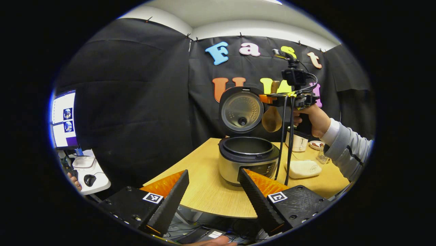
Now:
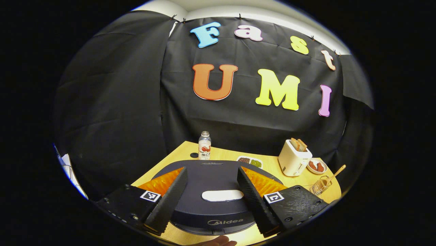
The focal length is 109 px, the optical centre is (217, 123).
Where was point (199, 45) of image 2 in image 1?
[214, 63]
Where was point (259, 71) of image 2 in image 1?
[261, 80]
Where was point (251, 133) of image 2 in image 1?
[261, 127]
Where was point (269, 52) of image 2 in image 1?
[266, 64]
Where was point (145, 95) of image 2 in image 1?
[176, 101]
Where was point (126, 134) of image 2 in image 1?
[160, 131]
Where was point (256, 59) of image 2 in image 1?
[258, 71]
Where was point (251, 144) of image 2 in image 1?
[263, 136]
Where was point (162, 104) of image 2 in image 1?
[189, 109]
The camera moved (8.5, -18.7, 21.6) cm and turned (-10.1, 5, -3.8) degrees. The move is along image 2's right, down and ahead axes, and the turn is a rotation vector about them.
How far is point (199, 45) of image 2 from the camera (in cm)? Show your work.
Same point in image 1: (214, 63)
Lens distortion: too large to triangulate
Depth: about 64.5 cm
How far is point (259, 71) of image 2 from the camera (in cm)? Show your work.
Same point in image 1: (261, 80)
Lens distortion: too large to triangulate
Depth: about 65.8 cm
